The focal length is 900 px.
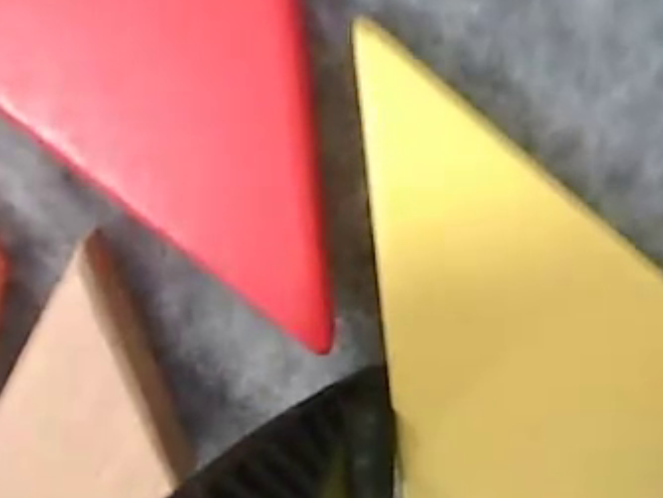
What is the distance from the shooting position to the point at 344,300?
4.52 inches

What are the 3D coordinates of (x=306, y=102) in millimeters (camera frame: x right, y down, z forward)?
(-3, -16, 99)

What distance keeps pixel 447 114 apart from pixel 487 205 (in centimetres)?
1.1

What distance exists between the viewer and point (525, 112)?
0.336ft

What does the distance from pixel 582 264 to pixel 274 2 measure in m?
0.045

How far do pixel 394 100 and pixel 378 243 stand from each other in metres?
0.017

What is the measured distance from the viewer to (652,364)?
0.351 feet

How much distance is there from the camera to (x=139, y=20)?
0.319 ft

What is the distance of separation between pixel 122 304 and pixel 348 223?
1.15 inches

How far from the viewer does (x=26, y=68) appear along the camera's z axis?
100 mm

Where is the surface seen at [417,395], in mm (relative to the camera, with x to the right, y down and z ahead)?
(11, 18, 111)

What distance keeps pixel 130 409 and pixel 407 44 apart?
0.180 feet

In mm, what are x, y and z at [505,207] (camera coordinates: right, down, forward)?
(20, -5, 101)

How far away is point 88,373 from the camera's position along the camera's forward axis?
0.112 meters

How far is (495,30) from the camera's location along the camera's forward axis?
0.100 m

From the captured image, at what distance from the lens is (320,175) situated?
11.0cm

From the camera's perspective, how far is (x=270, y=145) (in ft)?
0.328

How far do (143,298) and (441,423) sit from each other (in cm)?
4.0
